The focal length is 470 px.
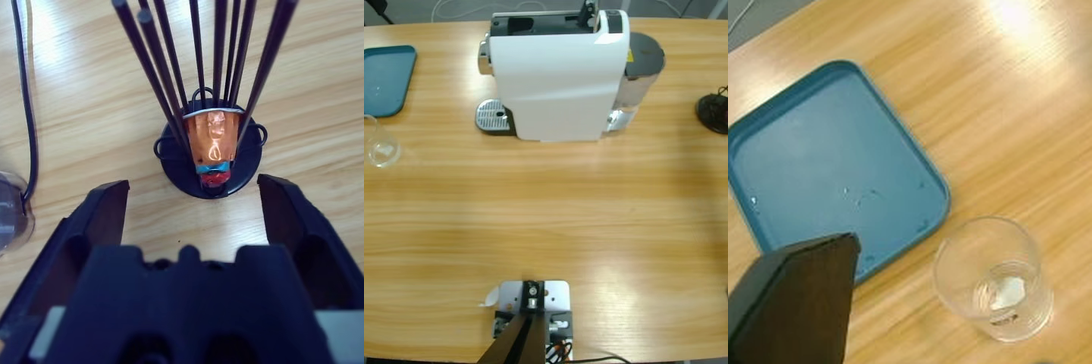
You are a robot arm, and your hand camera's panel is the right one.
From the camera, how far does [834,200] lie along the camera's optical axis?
18.91 inches

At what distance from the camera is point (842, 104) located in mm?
536

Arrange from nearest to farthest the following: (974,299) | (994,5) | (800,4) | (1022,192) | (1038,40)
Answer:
(974,299), (1022,192), (1038,40), (994,5), (800,4)

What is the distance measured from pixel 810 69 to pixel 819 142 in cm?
10.2

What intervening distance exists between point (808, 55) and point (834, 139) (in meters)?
0.127

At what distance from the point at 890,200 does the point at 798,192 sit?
3.78 inches

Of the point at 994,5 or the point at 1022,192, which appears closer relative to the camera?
the point at 1022,192

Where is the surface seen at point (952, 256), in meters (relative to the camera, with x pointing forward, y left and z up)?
(0.401, -0.033, -0.061)

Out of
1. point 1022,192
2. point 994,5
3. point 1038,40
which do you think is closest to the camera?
point 1022,192

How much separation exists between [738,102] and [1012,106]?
0.997ft

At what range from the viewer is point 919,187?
1.477 feet

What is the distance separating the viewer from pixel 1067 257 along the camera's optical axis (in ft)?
1.188

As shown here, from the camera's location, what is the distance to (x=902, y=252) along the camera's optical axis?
0.419 m

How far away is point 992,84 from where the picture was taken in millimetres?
481

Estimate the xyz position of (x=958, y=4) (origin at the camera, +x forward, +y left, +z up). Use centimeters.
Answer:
(55.2, -5.5, 18.8)

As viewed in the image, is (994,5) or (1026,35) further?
(994,5)

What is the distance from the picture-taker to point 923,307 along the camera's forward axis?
391 mm

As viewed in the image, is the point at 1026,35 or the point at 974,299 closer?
the point at 974,299

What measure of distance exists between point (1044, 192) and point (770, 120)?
304mm

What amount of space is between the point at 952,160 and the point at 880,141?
0.077 meters

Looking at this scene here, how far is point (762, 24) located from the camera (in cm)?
200.6

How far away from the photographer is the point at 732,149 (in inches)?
22.02

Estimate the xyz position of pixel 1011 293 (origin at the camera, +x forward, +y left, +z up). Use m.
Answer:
(0.365, -0.077, -0.086)
